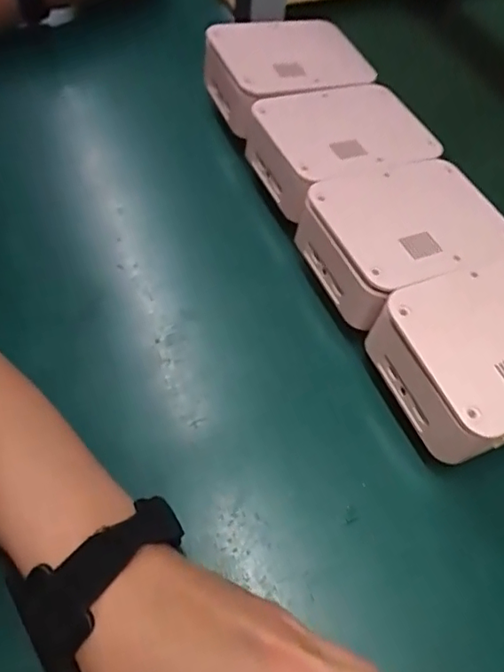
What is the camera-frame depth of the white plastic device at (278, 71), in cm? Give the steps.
Edge pixels: (203, 77), (376, 77)
Physical size across the line of sight ≈ 14.9 cm
Size in the image = 376 − 203 = 173 px
Focal length ≈ 540 px
Depth = focal length × physical size / size in the image = 540 × 14.9 / 173 = 46.5 cm
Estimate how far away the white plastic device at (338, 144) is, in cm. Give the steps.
Edge pixels: (255, 173), (404, 104)
Physical size across the line of sight ≈ 12.7 cm
Size in the image = √((404 − 255)² + (173 − 104)²) = 164 px
Depth = focal length × physical size / size in the image = 540 × 12.7 / 164 = 41.8 cm
